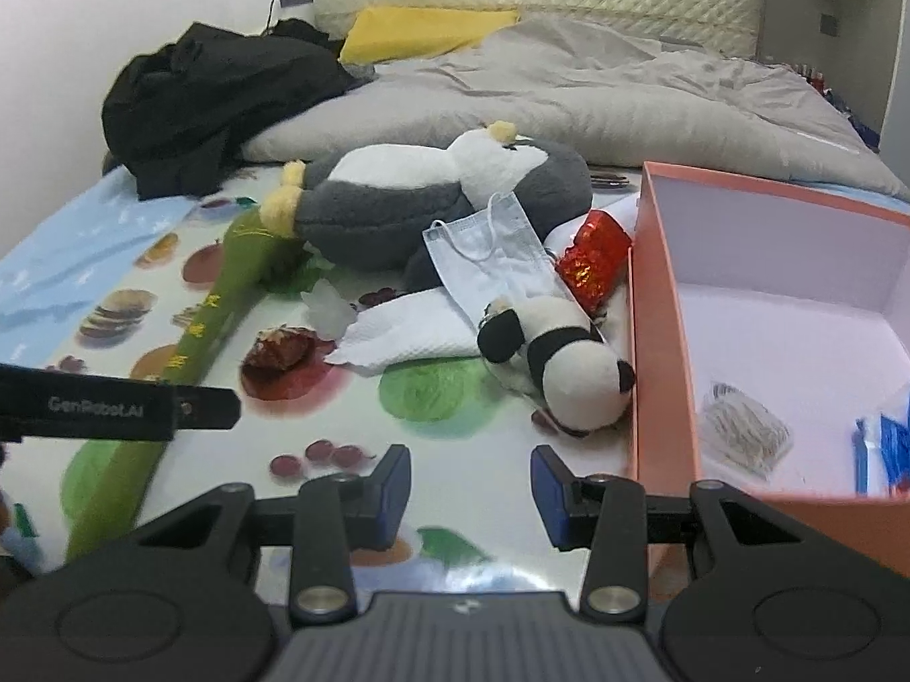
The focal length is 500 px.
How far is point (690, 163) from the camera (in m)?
0.657
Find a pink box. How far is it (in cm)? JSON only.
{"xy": [814, 302], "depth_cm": 42.1}
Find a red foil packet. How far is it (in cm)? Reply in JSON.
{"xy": [594, 262], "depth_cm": 42.0}
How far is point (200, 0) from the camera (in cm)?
152.6
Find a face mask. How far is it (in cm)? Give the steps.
Position in the image: (489, 256)
Opposite edges: (445, 287), (541, 243)
Size in the image = sqrt((541 - 445)**2 + (287 - 243)**2) = 106 px
True size ~ 9.3 cm
Distance from the camera = focal length * true size / size in the image = 500 * 9.3 / 106 = 43.9 cm
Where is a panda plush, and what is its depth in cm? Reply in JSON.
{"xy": [541, 338], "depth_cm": 32.1}
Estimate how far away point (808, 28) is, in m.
1.402
